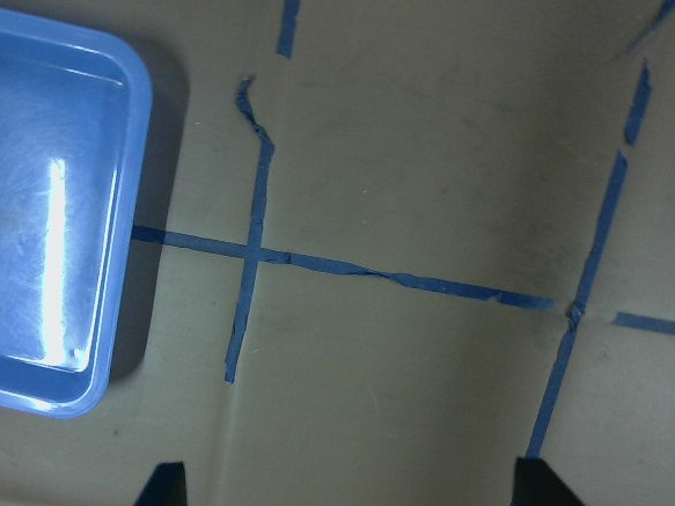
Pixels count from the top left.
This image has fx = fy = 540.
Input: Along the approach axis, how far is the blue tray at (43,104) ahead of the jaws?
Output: About 22.4 centimeters
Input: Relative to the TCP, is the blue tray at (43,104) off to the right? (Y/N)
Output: N
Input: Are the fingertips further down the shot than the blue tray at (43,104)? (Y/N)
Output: Y
